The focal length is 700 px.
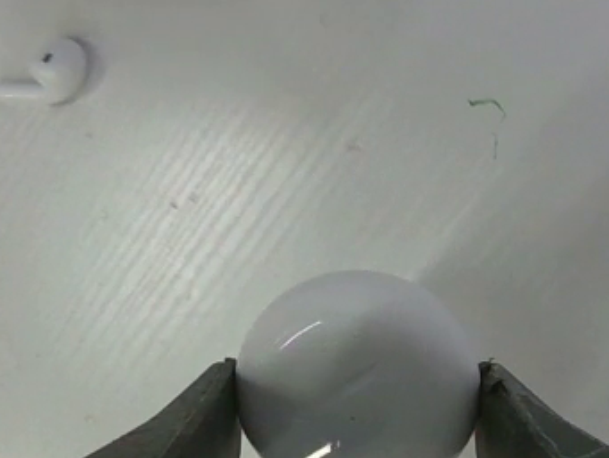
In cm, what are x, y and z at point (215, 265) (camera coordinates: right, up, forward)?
(-2.7, -1.2, 21.7)

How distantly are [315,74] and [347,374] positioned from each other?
0.352 ft

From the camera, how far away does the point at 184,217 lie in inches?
8.59

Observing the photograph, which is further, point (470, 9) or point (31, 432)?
point (31, 432)

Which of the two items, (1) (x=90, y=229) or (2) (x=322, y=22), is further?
(1) (x=90, y=229)

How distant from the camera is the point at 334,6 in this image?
0.204 meters

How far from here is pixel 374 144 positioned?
0.203 meters

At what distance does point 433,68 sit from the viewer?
19.8 cm

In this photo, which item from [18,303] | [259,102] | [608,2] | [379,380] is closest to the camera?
[379,380]

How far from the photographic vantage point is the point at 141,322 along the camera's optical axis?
22.4cm

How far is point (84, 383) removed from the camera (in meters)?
0.230

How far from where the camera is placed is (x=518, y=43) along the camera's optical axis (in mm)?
193

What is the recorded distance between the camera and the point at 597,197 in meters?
0.190

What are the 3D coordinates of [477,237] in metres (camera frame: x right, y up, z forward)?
(0.050, -0.002, 0.198)

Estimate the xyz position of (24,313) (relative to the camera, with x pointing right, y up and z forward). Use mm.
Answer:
(-91, -28, 233)

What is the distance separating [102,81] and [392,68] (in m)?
0.088

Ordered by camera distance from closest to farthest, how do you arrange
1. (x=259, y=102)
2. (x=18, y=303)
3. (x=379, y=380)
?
1. (x=379, y=380)
2. (x=259, y=102)
3. (x=18, y=303)

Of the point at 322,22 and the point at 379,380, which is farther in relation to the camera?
the point at 322,22

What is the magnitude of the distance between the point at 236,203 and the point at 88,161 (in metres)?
0.049

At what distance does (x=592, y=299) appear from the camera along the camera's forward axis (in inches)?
7.53

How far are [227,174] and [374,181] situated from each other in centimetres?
4.4

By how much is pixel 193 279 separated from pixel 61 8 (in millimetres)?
90

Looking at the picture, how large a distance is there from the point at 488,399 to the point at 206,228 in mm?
113
